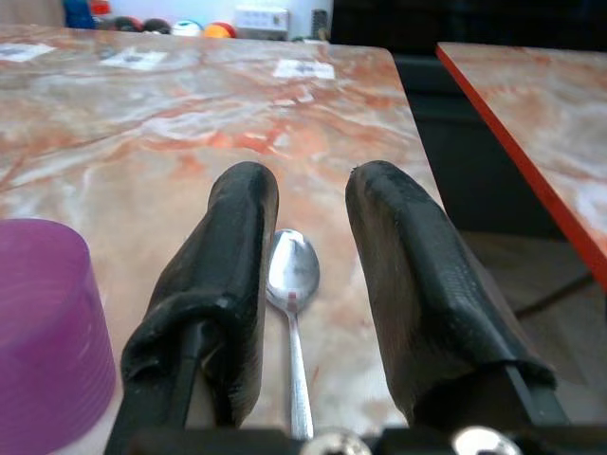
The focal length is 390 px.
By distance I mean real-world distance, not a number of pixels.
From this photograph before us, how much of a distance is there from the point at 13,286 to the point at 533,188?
16.57 inches

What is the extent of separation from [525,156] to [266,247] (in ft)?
1.366

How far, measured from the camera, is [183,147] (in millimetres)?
405

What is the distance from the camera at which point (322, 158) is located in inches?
15.62

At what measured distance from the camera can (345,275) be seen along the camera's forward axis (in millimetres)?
262

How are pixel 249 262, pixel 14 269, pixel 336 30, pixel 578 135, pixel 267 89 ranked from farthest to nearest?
pixel 336 30 > pixel 267 89 > pixel 578 135 > pixel 14 269 > pixel 249 262

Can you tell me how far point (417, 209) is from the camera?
71 millimetres

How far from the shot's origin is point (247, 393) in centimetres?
7.8

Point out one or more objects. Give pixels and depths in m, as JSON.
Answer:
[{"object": "spoon", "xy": [292, 275], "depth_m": 0.235}]

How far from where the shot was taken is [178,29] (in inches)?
47.73

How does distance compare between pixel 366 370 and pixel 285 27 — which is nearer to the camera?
pixel 366 370

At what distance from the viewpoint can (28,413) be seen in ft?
0.451

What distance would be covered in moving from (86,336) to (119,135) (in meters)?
0.327

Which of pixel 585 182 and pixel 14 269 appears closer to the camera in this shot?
pixel 14 269

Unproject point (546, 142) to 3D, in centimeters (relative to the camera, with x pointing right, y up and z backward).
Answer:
(28.3, 9.1, -42.9)

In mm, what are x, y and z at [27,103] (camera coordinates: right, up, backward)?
(-352, 153, -487)

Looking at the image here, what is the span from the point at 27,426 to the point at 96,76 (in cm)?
57.8

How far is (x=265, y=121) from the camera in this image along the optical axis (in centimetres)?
46.6
